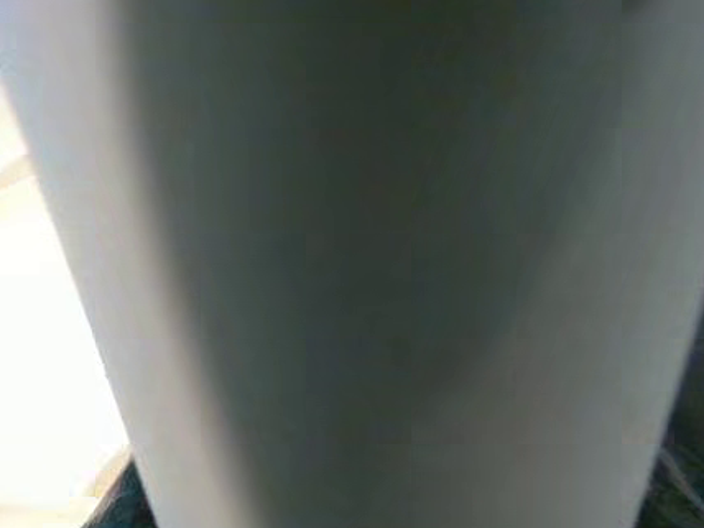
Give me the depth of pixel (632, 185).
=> It's about 5.3 centimetres away.
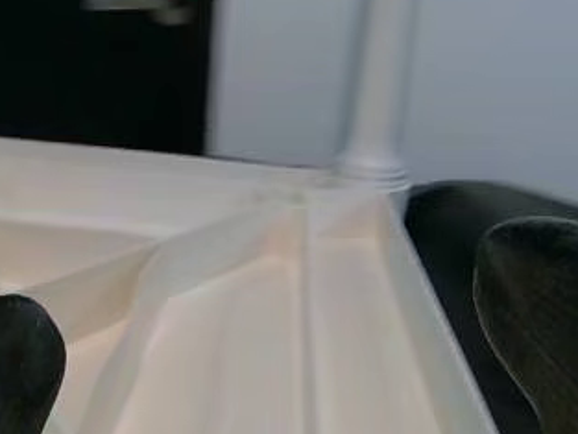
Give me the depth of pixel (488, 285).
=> It's about 10.3 centimetres away.
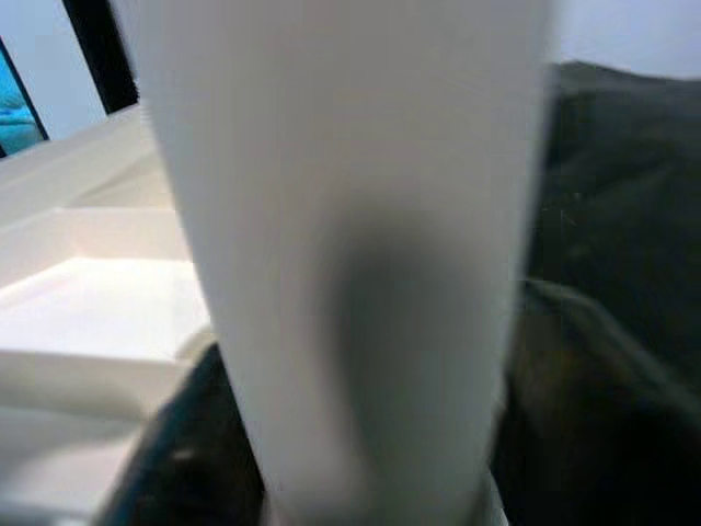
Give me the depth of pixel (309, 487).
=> It's about 5.8 centimetres away.
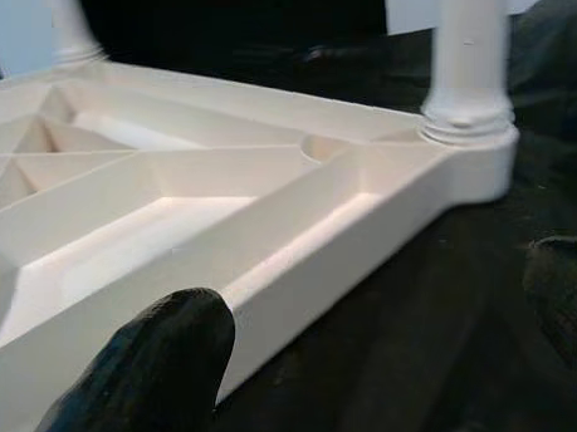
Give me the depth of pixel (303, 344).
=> It's about 21.6 centimetres away.
